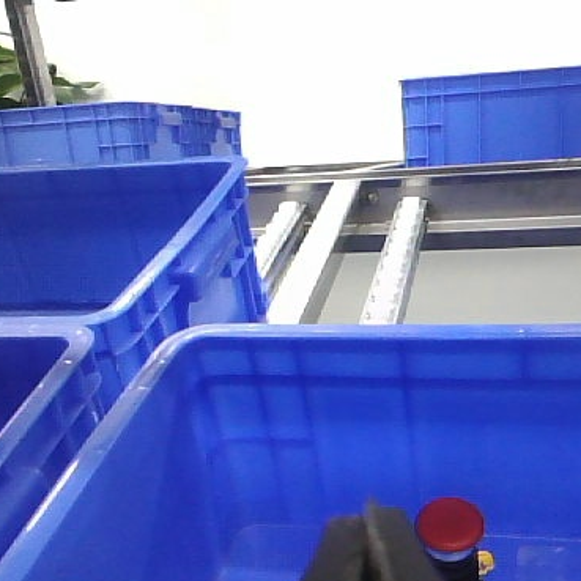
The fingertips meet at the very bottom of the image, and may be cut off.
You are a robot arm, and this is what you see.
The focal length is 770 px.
The horizontal offset in the image from the tool tip to the red button is 49 millimeters to the right.
The axial distance from the jaws to the red button is 277 millimeters.
